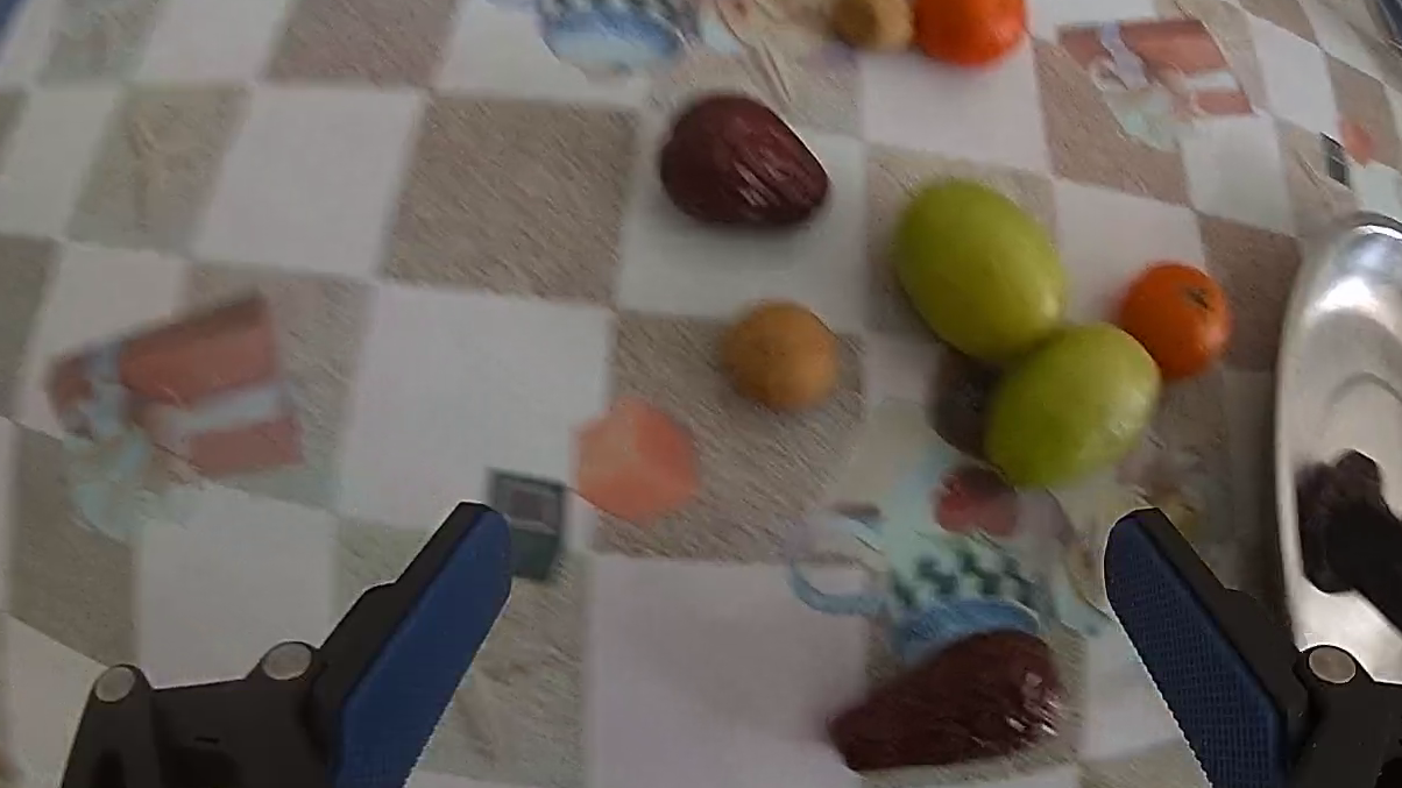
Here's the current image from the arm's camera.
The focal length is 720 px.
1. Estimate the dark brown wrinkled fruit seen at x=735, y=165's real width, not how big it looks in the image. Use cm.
4.0
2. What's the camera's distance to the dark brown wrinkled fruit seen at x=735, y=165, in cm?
16.7
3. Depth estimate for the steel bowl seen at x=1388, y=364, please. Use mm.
241
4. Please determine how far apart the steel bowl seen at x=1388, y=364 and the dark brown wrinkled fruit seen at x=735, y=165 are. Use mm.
295
